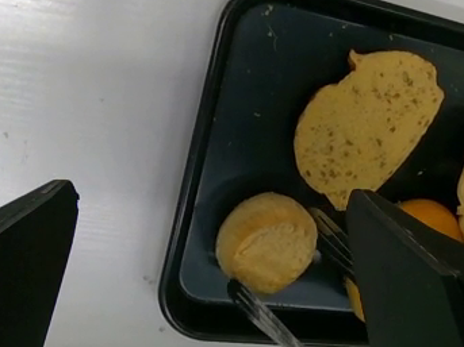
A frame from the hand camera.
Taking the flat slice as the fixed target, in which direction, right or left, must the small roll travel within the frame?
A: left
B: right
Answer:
B
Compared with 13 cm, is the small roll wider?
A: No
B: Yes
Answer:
A
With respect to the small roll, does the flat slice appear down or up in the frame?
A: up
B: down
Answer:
A
